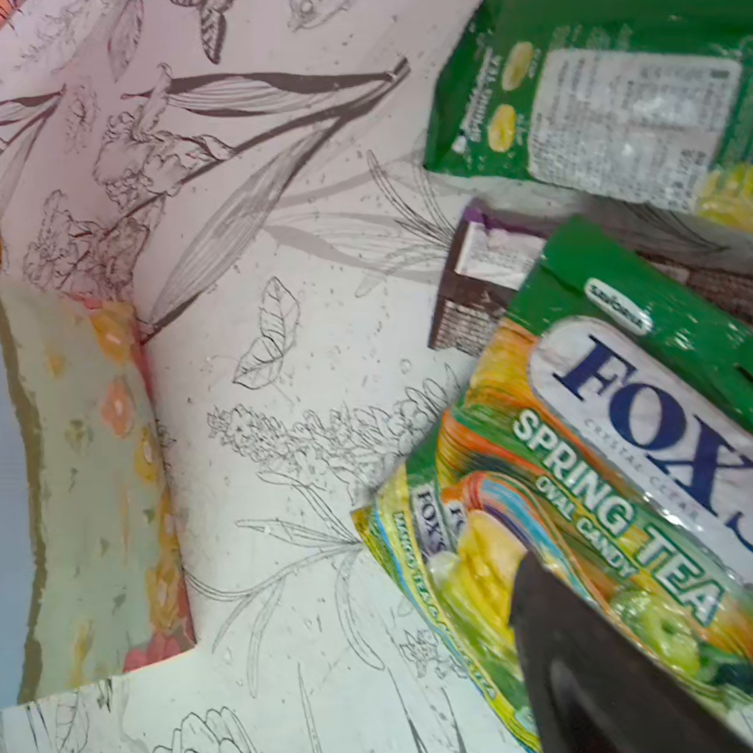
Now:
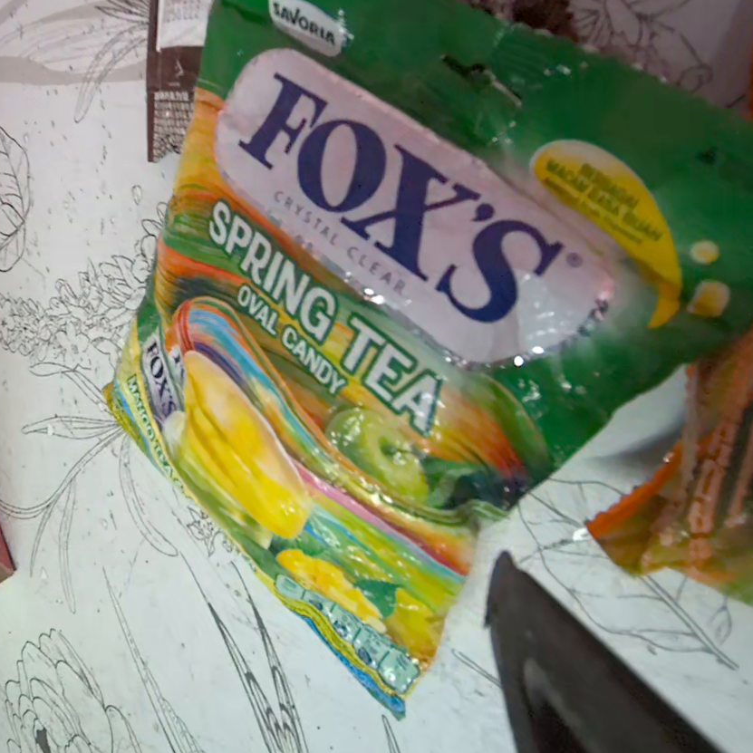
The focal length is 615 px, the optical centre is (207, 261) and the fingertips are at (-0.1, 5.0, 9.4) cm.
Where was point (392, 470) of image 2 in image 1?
[669, 645]
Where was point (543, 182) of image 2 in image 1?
out of view
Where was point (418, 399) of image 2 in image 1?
[701, 598]
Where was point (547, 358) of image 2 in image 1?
out of view
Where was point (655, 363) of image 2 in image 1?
out of view
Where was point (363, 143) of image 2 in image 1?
[667, 407]
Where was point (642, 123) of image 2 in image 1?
out of view
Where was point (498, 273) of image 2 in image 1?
out of view
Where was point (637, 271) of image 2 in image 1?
out of view
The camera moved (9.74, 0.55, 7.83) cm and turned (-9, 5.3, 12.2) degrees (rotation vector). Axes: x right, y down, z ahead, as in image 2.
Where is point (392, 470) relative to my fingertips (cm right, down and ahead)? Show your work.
Same point in image 1: (669, 645)
Lens distortion: small
Without the rotation = (669, 645) rotated by (9, -5.3, -12.2) degrees = (611, 419)
Parallax in x = 611 − 392 = 219 px
Pixels from centre = 611 − 207 = 404 px
Depth = (focal length × move right − pixels from centre × move ahead) / parallax = (615 × 9.74 − 404 × 7.83) / 219 = (5990.1 − 3163.32) / 219 = 2826.78 / 219 = 12.9 cm
Right of the camera ≈ 3.9 cm
Down from the camera ≈ 4.1 cm
From the fingertips = (right, down, depth) − fingertips = (3.9, 4.1, 12.9) − (-0.1, 5.0, 9.4) = (4.0, -0.9, 3.5) cm
Between the fingers? no
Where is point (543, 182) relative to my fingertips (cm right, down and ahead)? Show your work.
Same point in image 1: out of view, so can't triangulate
Depth ≈ 11.9 cm
Right of the camera = (x − centre x) × depth / focal length = (543 − 207) × 11.9 / 615 = 6.5 cm
Down from the camera = (y − centre y) × depth / focal length = (182 − 261) × 11.9 / 615 = -1.5 cm
From the fingertips = (right, down, depth) − fingertips = (6.5, -1.5, 11.9) − (-0.1, 5.0, 9.4) = (6.6, -6.5, 2.5) cm
Between the fingers? no
